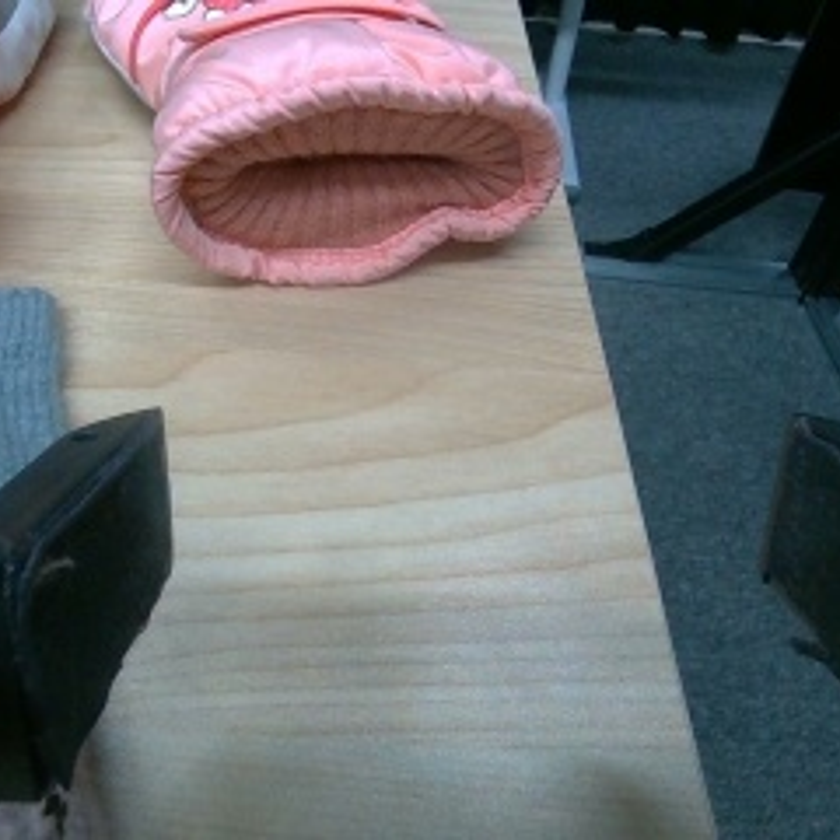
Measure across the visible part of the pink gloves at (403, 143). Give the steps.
True size ≈ 9.3 cm
Edge pixels: (155, 143), (558, 143)
Size in the image = 558 - 155 = 403 px
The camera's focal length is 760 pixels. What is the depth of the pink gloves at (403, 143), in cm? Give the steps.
Distance = focal length * true size / size in the image = 760 * 9.3 / 403 = 17.5 cm
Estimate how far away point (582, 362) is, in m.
0.180
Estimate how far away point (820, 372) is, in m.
1.095
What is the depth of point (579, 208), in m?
1.354
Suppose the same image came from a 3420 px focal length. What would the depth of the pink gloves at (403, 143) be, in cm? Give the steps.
Distance = focal length * true size / size in the image = 3420 * 9.3 / 403 = 78.9 cm
